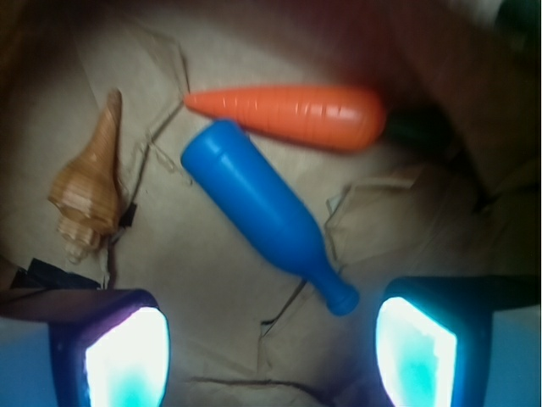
I'd like to know the width of the blue bottle.
A) 2.2 inches B) 1.2 inches
Answer: B
Report the depth value at the blue bottle.
A) 3.0 inches B) 1.1 inches C) 1.8 inches D) 4.9 inches
Answer: D
How much length does the blue bottle have?
A) 1.3 inches B) 4.5 inches C) 2.4 inches D) 8.4 inches
Answer: B
